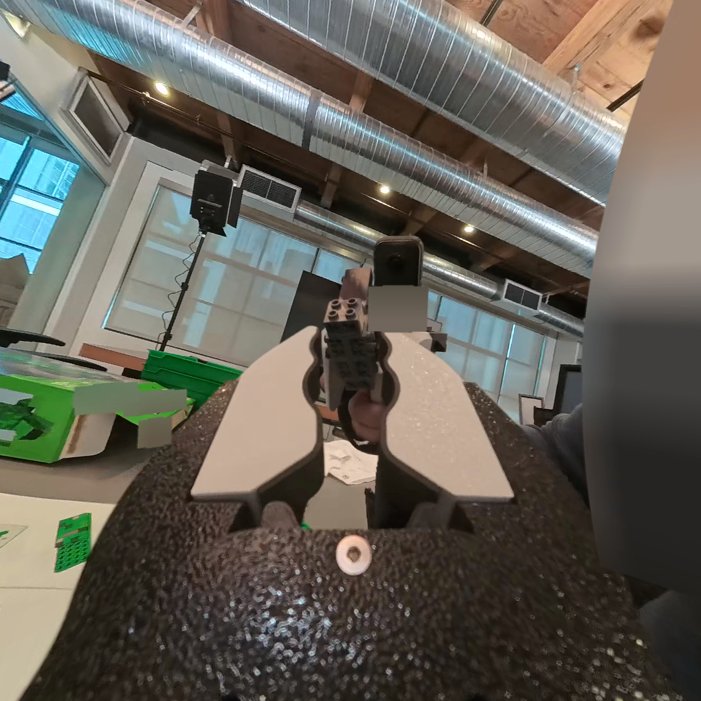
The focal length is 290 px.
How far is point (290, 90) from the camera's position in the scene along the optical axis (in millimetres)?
2160

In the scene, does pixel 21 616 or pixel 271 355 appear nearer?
pixel 271 355

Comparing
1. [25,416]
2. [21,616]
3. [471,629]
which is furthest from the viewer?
[25,416]

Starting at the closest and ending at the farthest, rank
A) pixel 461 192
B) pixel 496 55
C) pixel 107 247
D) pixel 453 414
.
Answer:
pixel 453 414 < pixel 496 55 < pixel 461 192 < pixel 107 247

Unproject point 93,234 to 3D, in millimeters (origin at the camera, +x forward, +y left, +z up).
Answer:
(3330, 2908, 1317)

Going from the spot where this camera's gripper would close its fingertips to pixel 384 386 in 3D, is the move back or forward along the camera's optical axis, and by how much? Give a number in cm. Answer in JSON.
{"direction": "back", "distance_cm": 3.9}

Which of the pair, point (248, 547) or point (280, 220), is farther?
point (280, 220)

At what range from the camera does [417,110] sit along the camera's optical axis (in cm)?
270.9

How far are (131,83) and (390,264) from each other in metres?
4.363

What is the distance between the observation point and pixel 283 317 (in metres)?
4.265

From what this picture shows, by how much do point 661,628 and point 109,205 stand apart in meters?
4.817

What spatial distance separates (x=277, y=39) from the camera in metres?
2.427

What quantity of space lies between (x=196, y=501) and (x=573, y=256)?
12.720 ft

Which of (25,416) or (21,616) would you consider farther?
(25,416)

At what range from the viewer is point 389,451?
0.072 metres

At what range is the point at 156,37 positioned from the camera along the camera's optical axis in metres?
1.984

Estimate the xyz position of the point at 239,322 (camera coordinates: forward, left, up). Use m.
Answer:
(4.124, 1.554, 0.392)

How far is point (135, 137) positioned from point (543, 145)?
422.3 cm

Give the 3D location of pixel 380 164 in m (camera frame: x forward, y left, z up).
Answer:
(2.475, -0.250, 1.569)

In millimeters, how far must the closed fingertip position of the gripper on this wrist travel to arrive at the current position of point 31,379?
363

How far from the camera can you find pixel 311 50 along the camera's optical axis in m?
2.444

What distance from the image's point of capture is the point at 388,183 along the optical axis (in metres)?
2.662

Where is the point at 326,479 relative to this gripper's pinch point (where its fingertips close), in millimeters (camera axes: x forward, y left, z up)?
(347, 41, -225)

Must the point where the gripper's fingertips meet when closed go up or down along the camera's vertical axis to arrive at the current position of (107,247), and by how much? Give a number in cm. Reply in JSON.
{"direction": "up", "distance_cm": 124.4}

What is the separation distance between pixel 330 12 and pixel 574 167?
6.324 feet

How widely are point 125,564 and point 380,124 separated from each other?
2.928m

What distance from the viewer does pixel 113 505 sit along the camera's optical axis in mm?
254
